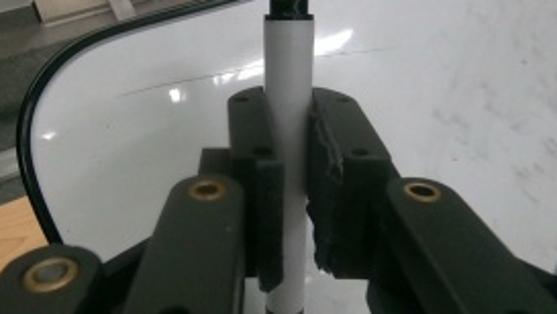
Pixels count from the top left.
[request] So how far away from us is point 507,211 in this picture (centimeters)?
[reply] 17.4 cm
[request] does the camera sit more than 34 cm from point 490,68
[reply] No
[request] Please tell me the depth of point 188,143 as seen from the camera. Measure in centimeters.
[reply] 12.4 cm
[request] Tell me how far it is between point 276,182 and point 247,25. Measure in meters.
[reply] 0.066 m
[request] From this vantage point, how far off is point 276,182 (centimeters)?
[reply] 8.3 cm
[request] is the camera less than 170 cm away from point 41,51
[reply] Yes
